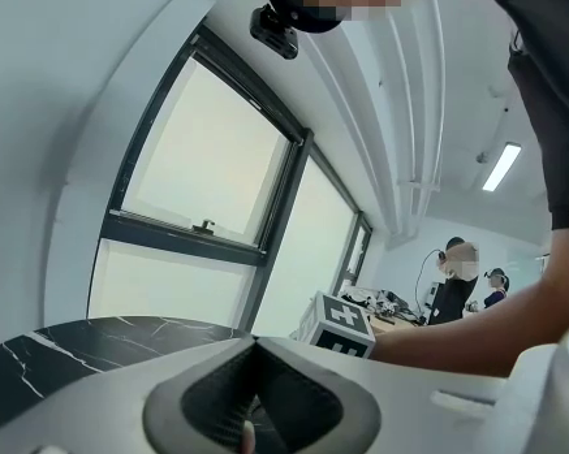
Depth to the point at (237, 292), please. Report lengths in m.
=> 1.131 meters
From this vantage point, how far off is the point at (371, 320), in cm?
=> 110.3 centimeters
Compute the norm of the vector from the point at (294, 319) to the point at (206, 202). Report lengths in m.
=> 1.506 meters
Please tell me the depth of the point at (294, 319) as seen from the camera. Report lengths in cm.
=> 184.5 centimeters
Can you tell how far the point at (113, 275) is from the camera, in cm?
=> 56.2 centimeters
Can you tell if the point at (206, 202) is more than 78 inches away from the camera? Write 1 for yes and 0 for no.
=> 0
